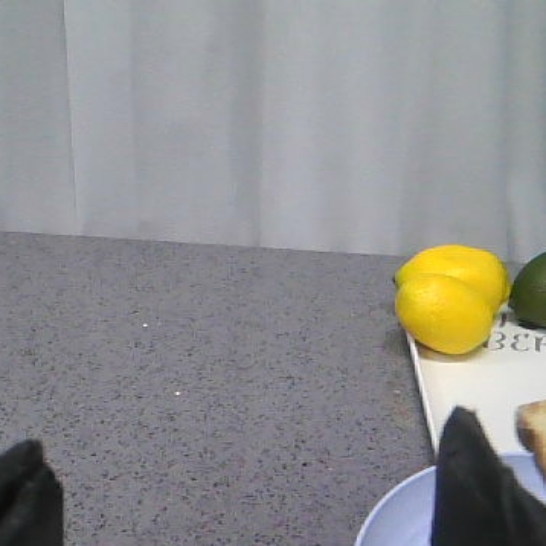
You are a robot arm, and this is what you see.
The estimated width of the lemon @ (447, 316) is 73 mm.
